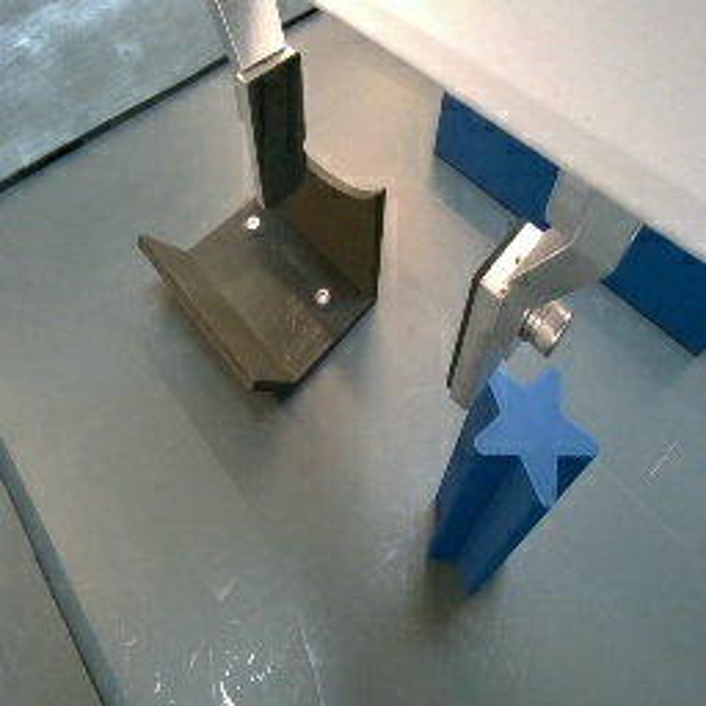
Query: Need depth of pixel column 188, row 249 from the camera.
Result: 313 millimetres
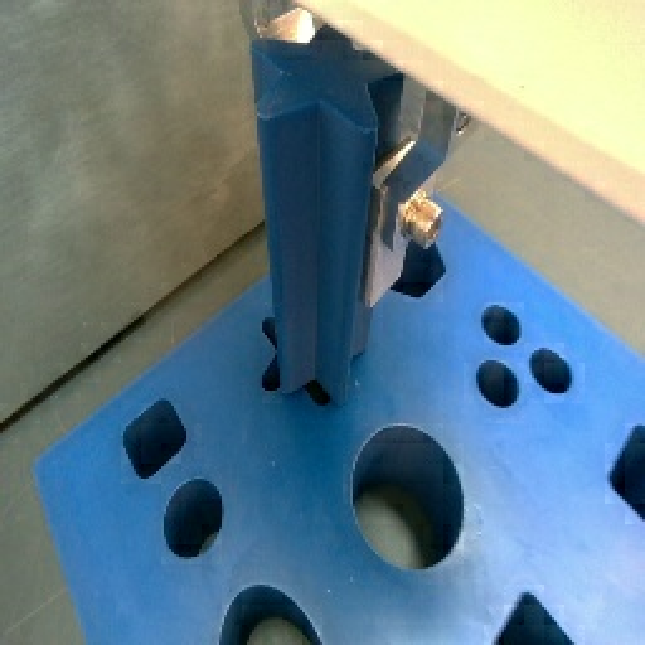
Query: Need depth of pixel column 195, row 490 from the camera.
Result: 160 millimetres
